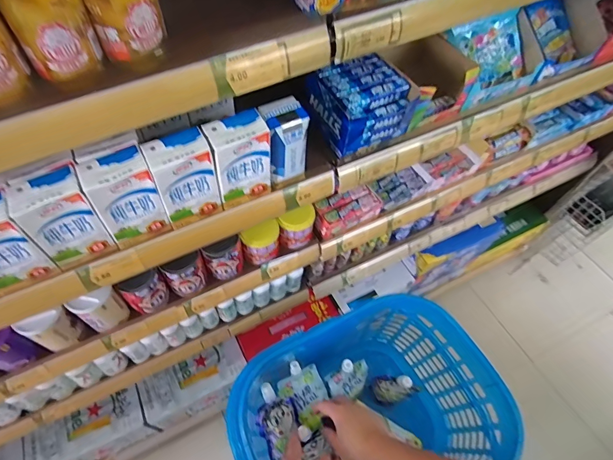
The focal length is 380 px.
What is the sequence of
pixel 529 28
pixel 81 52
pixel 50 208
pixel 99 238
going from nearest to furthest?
pixel 81 52, pixel 50 208, pixel 99 238, pixel 529 28

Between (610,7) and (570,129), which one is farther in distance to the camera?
(570,129)

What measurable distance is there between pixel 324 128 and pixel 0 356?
0.543 m

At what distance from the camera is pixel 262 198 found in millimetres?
488

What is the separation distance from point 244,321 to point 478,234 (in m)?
0.703

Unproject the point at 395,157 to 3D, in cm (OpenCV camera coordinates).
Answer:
(12.1, -10.2, 54.8)

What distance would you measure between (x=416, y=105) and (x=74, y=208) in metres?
0.419

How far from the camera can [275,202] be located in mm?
501

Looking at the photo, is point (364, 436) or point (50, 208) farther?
point (364, 436)

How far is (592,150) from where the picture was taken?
1118 mm

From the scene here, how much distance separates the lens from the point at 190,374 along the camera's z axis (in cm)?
97.6

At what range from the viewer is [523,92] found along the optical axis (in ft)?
1.994

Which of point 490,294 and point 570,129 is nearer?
point 570,129

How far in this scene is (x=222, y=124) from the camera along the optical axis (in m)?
0.399

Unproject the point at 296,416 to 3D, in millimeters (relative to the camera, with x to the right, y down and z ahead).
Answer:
(-24, 343, 717)

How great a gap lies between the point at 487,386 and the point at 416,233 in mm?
376

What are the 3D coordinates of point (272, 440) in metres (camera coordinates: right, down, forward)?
(-0.066, 0.378, 0.699)

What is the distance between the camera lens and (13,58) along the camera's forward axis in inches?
10.86

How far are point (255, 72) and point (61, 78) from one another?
0.176m

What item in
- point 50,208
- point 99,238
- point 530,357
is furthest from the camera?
point 530,357

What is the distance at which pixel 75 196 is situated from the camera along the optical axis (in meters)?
0.345

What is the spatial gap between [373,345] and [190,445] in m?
0.876

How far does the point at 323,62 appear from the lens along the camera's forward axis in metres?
0.411
